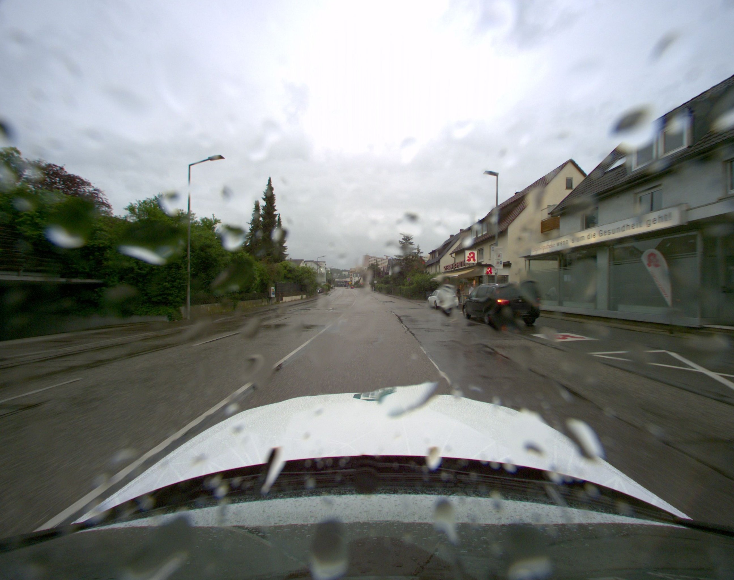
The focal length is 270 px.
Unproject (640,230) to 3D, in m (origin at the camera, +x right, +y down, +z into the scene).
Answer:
(8.72, -1.86, 8.93)

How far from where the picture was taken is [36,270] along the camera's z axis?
498 inches

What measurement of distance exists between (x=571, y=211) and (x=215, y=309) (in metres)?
22.6

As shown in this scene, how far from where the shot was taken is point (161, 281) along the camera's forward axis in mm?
13801

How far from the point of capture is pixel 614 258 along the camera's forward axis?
35.5 ft

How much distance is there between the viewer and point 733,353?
5.50 m

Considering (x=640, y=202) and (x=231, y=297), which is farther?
(x=231, y=297)

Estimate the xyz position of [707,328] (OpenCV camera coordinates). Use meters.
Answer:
(9.41, 1.11, 7.72)

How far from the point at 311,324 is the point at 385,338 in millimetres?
5065

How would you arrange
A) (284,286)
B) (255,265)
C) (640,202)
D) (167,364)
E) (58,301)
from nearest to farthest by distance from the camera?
(167,364), (640,202), (58,301), (255,265), (284,286)

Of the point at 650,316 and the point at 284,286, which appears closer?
the point at 650,316

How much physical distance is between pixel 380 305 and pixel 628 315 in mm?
18471

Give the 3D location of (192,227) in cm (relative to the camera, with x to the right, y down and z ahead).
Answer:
(-1303, -436, 1997)

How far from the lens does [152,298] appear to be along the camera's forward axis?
13.7m

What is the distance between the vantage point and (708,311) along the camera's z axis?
7.95 m

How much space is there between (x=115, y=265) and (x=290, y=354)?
474 inches

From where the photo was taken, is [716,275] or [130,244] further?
[130,244]

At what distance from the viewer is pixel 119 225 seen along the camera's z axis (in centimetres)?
1586

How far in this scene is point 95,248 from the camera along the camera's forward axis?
13.4m

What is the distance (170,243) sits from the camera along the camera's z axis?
1396 cm

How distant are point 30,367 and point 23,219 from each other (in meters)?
11.6

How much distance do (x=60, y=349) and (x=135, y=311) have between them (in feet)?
22.6

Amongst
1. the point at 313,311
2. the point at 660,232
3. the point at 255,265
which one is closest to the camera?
the point at 660,232
